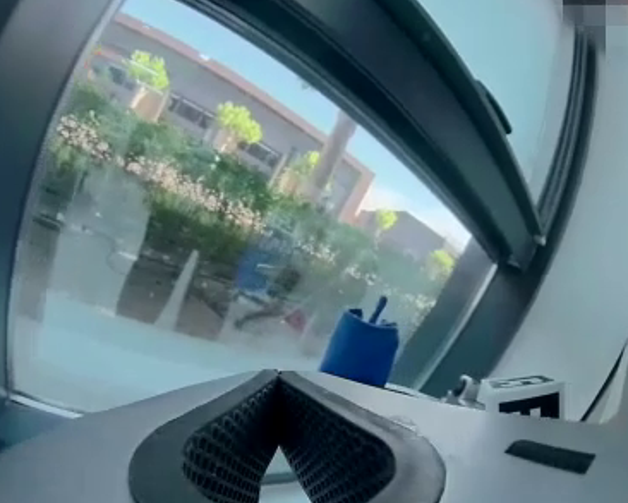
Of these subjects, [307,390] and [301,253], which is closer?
[307,390]

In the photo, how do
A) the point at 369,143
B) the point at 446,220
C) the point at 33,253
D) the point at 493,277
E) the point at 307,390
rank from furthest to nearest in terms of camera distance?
the point at 493,277, the point at 446,220, the point at 369,143, the point at 33,253, the point at 307,390

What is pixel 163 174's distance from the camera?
24.7 cm

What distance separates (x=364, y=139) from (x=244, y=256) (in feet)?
0.77

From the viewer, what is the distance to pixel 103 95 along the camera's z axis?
7.20 inches

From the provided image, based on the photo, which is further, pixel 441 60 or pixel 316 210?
pixel 316 210

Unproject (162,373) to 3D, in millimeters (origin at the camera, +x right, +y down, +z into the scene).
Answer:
(-226, 190, 333)

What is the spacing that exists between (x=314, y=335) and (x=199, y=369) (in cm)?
20.4

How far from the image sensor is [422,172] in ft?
1.29

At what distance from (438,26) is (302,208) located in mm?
274

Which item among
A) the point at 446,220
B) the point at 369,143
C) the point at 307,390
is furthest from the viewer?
the point at 446,220

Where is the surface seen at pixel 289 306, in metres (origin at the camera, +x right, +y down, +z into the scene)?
(-0.038, 0.087, 0.402)

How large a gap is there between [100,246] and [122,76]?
0.19 meters

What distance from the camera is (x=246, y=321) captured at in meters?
0.37

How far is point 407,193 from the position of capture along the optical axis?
43.1cm

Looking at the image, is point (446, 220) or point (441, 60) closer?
point (441, 60)

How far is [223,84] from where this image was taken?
0.796ft

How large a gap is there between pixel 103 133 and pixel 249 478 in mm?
307

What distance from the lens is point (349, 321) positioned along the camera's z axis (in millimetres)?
223

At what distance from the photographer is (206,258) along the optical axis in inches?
12.11

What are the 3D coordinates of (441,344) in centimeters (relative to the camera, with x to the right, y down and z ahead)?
(35.6, 25.3, 67.9)

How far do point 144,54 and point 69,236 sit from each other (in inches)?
8.49

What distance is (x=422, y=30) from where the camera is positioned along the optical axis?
21.9 cm
